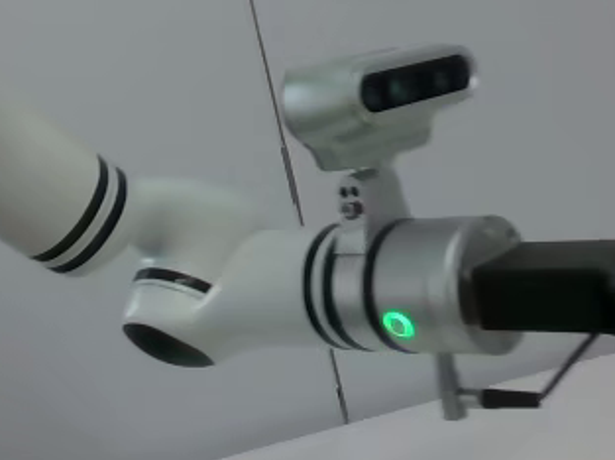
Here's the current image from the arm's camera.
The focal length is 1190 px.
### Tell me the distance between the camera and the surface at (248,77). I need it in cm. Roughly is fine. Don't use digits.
Eighty-seven centimetres

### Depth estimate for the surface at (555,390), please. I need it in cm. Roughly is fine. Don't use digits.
Eighty-five centimetres

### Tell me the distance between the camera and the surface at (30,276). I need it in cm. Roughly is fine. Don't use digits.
Eighty-eight centimetres

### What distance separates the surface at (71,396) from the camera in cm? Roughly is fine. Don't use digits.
Eighty-nine centimetres

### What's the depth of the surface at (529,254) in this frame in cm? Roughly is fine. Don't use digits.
Fifty-one centimetres

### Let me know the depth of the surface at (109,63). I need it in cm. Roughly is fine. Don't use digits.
Eighty-six centimetres

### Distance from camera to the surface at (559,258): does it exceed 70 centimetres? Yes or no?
No

